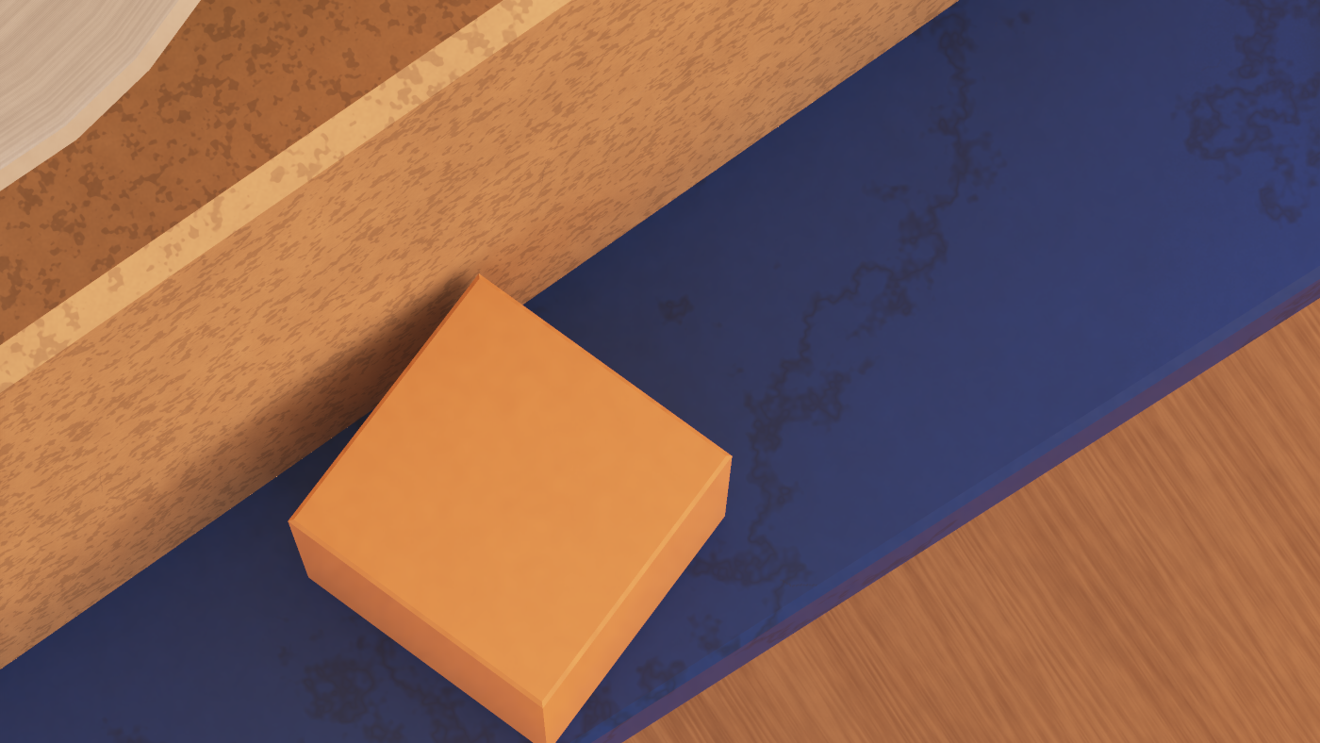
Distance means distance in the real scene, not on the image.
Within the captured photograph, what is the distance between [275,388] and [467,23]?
11.2 cm

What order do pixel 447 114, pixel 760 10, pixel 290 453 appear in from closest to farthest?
pixel 447 114, pixel 760 10, pixel 290 453

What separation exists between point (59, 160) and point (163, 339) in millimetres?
156

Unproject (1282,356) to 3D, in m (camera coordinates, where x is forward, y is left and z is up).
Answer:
(1.536, -0.213, 0.005)

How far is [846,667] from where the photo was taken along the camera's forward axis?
4.956 ft

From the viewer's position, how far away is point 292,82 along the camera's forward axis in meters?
0.891

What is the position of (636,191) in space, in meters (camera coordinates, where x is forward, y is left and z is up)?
(0.864, 0.004, 0.034)

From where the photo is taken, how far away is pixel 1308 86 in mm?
896

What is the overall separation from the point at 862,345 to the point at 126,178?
14.8cm

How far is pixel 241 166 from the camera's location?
887mm

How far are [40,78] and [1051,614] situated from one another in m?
0.788

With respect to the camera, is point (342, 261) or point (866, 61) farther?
point (866, 61)

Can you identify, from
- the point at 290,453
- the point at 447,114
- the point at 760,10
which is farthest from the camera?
the point at 290,453

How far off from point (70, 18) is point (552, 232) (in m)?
0.111

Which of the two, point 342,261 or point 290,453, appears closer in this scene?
point 342,261

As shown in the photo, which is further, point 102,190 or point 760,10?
point 102,190

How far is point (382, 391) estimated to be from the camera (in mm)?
872

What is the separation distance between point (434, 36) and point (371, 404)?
76 millimetres

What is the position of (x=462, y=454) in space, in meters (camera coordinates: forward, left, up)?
(0.818, 0.036, -0.015)

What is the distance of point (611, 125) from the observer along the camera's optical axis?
0.807 meters

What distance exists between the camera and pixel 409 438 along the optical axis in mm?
819

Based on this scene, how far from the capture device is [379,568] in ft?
2.669

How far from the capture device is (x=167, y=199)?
88.5 centimetres
